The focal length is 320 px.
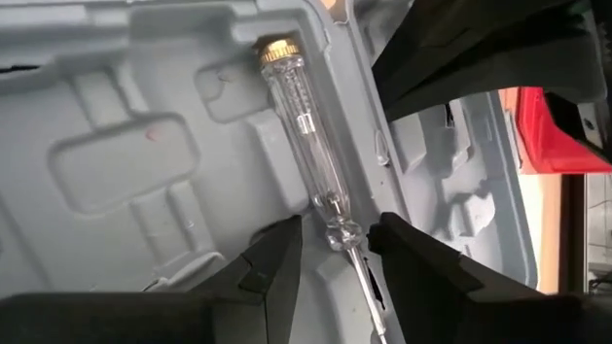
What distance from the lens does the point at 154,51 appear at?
0.079 meters

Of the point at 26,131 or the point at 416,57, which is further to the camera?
the point at 416,57

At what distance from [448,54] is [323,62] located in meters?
0.047

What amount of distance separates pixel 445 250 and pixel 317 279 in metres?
0.048

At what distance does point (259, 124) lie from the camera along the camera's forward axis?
10.0 cm

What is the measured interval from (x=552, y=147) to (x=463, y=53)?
248 mm

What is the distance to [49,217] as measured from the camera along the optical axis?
2.62 inches

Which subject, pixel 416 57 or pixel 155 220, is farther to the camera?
pixel 416 57

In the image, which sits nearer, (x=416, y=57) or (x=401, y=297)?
(x=401, y=297)

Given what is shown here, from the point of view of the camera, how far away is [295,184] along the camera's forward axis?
10.6 cm

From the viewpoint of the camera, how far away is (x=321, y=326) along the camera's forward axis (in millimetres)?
112

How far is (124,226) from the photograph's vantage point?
0.075 meters

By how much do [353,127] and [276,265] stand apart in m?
0.051

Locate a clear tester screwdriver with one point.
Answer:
[306,155]

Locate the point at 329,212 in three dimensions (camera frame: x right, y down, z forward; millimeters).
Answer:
(8, 14, 108)

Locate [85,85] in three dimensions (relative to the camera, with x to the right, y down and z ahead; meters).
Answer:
(-0.050, -0.020, 0.071)

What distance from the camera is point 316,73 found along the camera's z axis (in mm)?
97

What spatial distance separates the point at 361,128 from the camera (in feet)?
0.334
